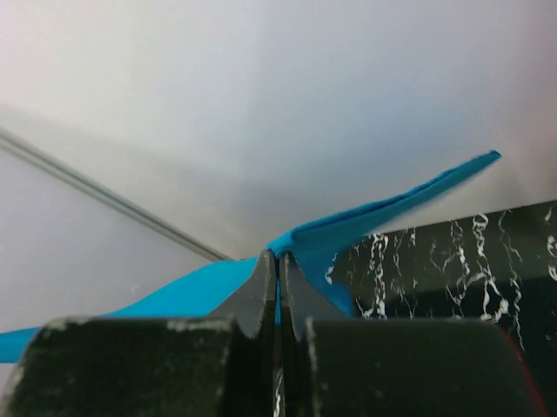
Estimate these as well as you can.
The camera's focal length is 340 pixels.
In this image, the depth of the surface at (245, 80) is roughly 49.6 centimetres.
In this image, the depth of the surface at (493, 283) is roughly 58.3 centimetres.
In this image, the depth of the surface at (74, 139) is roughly 71.1 centimetres.
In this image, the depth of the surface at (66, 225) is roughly 81.5 centimetres.
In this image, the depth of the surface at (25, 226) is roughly 75.6 centimetres.
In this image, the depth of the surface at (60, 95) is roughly 60.1 centimetres.
